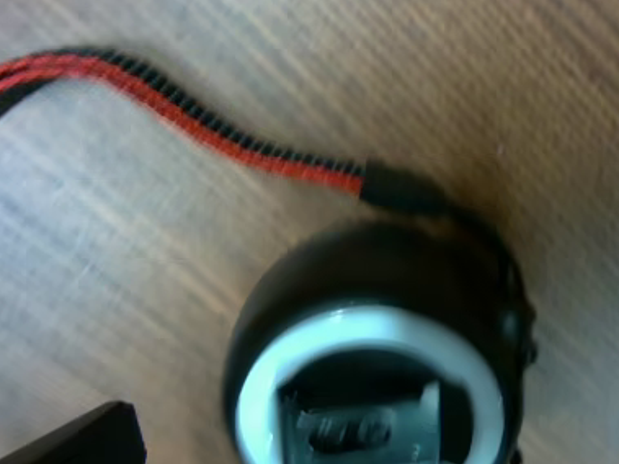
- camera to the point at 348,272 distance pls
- 9.1 centimeters
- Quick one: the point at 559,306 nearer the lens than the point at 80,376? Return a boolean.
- True
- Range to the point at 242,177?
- 11.6 centimeters
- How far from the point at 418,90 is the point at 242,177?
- 4.1 centimeters
